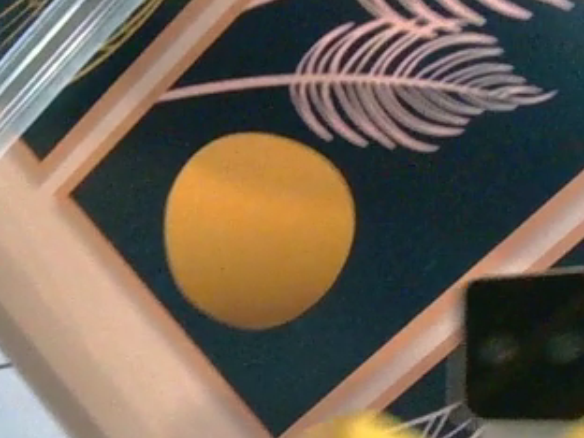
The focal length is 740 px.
<question>Is the separation between the spot at <510, 255> and the camera under 40 cm?</question>
<answer>No.</answer>
<question>Give the 3D distance separating the spot at <36, 17> and the spot at <510, 255>. (Unit: cm) Number only.</question>
<answer>47.2</answer>
<question>What distance separates the spot at <502, 234> from the camera? (Unit: cm) Number only.</question>
<answer>62.4</answer>
<question>Camera distance of the spot at <36, 17>? (Unit: cm) Number only.</question>
<answer>69.8</answer>
<question>Please determine how far apart the spot at <463, 242> and the spot at <233, 221> are. (Unit: cm) Number only.</question>
<answer>20.7</answer>
<question>Can you estimate how far the spot at <502, 234> is from the spot at <203, 379>? (Unit: cm) Number only.</question>
<answer>29.8</answer>
<question>From the camera, how far is the spot at <233, 221>? (Unit: cm) Number only.</question>
<answer>68.2</answer>
